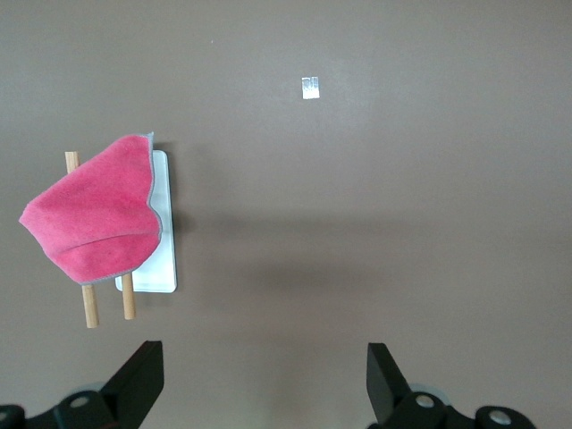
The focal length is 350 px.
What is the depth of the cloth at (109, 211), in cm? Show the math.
Physical span ~ 15.0 cm
Edges: (78, 167), (144, 261)
Span in pixels = sqrt((144 - 78)**2 + (261 - 167)**2) = 115 px
Distance from the camera = focal length * physical span / span in pixels = 350 * 15.0 / 115 = 45.7 cm
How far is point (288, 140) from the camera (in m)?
0.534
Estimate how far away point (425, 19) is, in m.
0.485
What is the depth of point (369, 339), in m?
0.590
